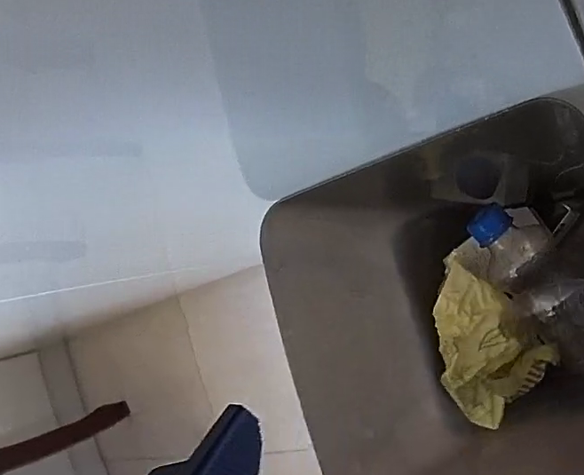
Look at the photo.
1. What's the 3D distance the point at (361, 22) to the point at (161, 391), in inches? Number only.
37.3
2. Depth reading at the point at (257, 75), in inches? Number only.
5.6
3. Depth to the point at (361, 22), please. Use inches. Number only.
4.8
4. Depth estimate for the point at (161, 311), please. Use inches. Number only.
36.9
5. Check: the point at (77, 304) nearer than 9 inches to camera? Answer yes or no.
no
